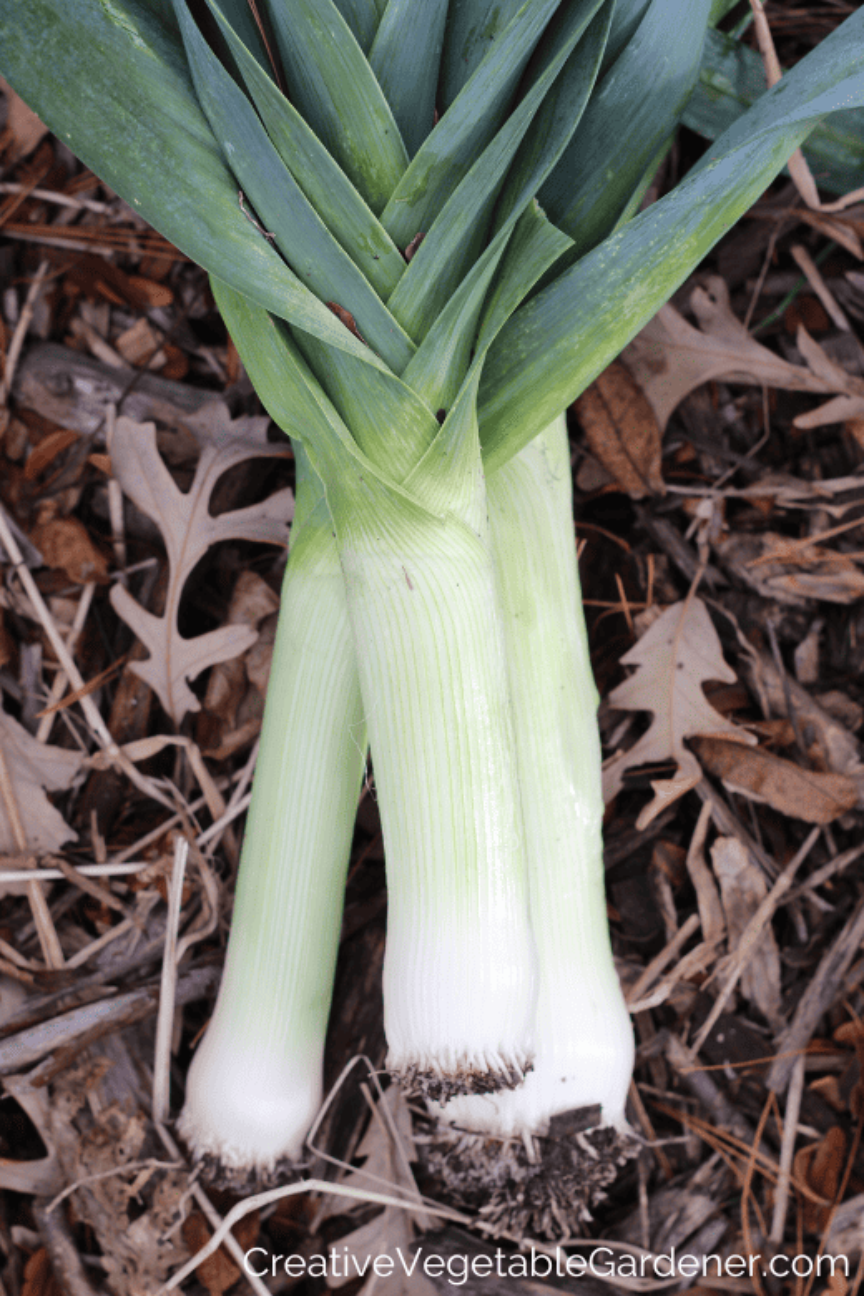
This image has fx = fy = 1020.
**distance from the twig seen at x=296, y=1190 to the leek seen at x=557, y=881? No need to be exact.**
Around 12 centimeters, point to point.

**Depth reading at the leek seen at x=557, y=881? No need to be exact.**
It's 30 centimeters away.

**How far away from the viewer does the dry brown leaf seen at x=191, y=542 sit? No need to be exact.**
Roughly 35 centimeters.

